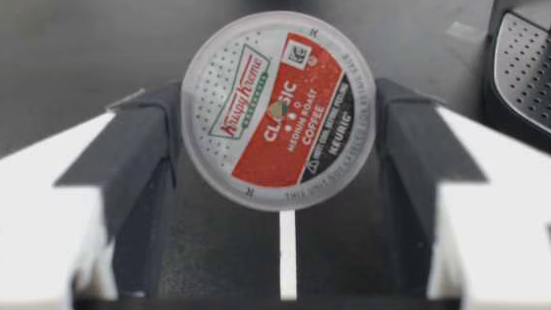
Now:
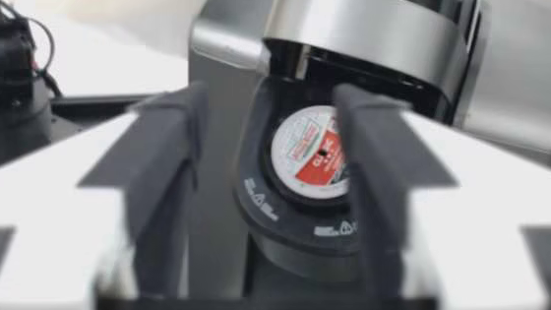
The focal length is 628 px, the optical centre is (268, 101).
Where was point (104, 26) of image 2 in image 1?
out of view
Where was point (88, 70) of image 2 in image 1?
out of view
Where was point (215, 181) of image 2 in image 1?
out of view
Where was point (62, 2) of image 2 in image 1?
out of view
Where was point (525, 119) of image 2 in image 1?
out of view
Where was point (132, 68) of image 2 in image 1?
out of view
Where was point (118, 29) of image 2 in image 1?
out of view
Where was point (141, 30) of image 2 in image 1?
out of view
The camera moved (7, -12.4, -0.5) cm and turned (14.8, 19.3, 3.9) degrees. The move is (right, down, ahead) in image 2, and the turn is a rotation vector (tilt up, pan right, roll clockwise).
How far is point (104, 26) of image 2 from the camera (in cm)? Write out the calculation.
Match in image 1: out of view, so can't triangulate
Estimated depth ≈ 102.3 cm
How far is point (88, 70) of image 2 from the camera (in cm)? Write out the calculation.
Match in image 1: out of view, so can't triangulate
Estimated depth ≈ 93.0 cm
